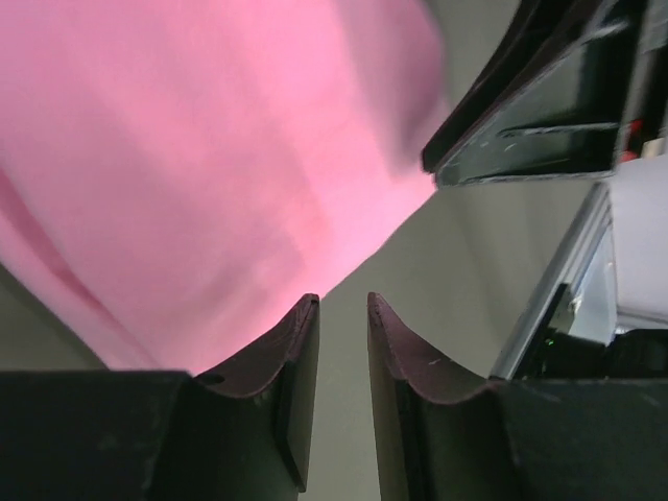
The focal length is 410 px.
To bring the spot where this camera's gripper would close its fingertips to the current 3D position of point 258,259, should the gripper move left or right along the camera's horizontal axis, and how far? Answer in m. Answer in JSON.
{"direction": "left", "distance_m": 0.035}

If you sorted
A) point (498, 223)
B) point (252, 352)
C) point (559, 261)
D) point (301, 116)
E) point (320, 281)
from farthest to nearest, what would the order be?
1. point (559, 261)
2. point (498, 223)
3. point (320, 281)
4. point (301, 116)
5. point (252, 352)

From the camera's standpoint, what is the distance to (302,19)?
17.2cm

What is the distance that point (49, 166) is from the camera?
0.119 m

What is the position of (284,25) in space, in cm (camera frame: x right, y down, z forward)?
(-2.3, -9.3, 16.7)

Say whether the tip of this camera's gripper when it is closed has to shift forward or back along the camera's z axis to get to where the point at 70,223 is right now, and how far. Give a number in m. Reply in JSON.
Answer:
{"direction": "back", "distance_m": 0.023}

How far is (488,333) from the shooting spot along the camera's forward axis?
15.93 inches

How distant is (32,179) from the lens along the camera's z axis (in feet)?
0.384

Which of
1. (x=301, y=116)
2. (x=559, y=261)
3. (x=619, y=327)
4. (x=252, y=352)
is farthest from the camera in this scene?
(x=619, y=327)

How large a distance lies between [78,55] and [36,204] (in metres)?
0.046

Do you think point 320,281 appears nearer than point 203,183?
No

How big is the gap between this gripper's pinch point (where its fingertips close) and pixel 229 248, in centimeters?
5.1

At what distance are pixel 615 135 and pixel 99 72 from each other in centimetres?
20.4

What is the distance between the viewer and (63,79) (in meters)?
0.117

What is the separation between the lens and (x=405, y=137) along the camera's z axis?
222 mm

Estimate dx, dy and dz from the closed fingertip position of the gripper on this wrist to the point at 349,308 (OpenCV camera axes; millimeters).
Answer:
(5, 17, 108)

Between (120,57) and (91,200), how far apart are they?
1.81 inches

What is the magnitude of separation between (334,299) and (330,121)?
0.107m

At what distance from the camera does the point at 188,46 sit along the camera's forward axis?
14.2 centimetres

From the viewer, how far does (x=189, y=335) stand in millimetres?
158

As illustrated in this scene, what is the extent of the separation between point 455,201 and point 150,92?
0.819ft

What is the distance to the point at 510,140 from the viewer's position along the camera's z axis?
7.52 inches

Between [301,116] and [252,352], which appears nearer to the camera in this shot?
[252,352]

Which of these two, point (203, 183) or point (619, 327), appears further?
point (619, 327)

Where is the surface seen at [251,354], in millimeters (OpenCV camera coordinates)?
(-19, 23, 89)

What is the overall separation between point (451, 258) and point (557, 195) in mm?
243

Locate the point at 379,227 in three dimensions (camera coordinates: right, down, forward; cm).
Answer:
(2.2, -1.3, 22.0)
